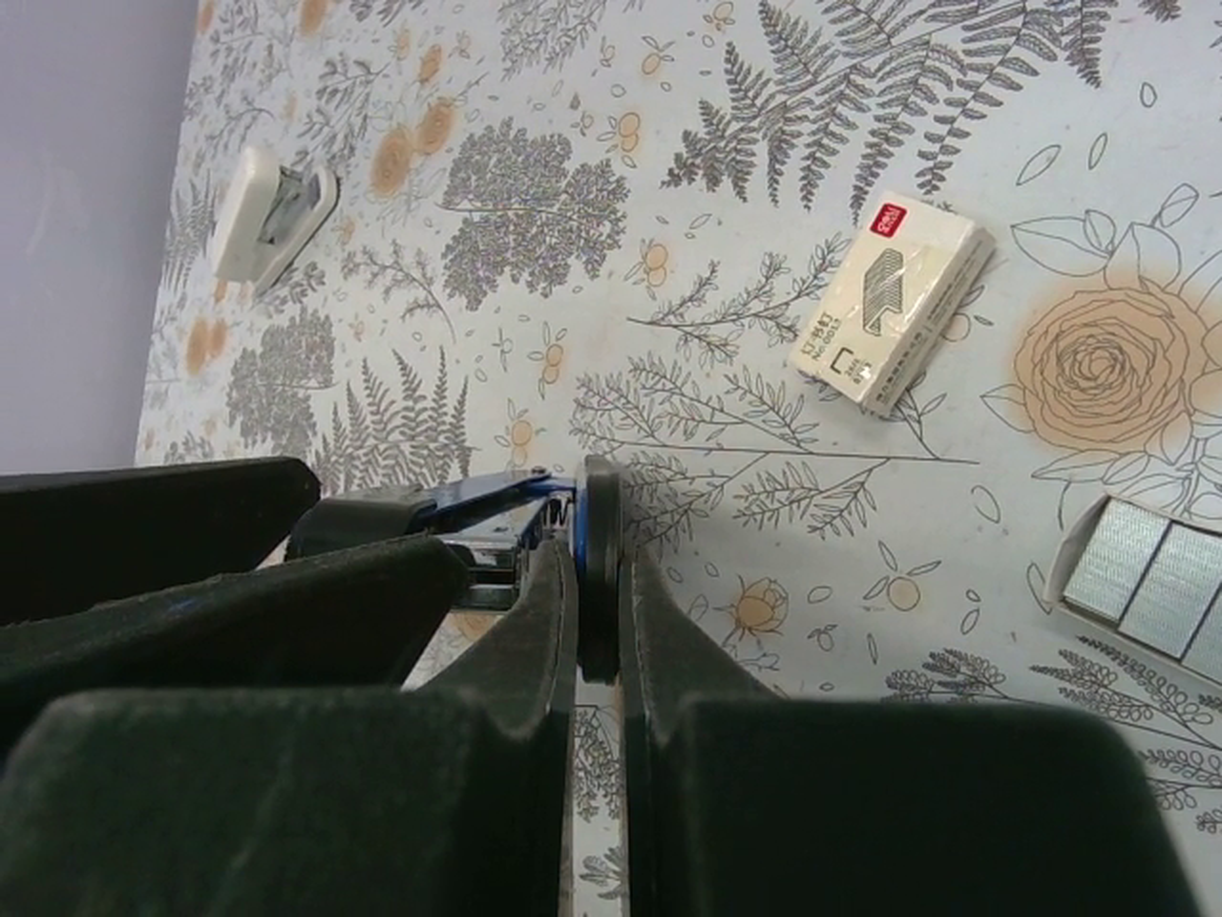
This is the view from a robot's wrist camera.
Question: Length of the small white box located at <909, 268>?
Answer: Approx. 5.3 centimetres.

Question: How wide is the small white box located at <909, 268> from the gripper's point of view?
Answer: Approx. 3.2 centimetres.

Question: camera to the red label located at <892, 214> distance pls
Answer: Approx. 20.3 centimetres.

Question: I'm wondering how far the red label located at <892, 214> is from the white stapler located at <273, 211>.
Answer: Approx. 37.7 centimetres.

